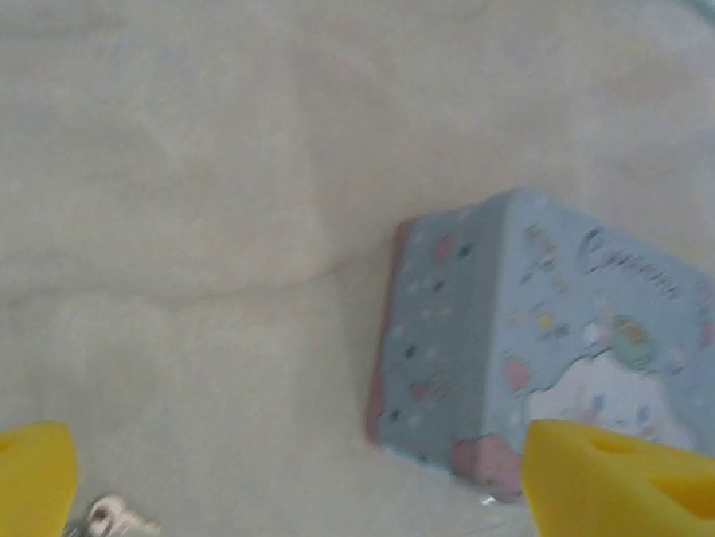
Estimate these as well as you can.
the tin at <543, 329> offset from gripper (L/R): right by 105 millimeters
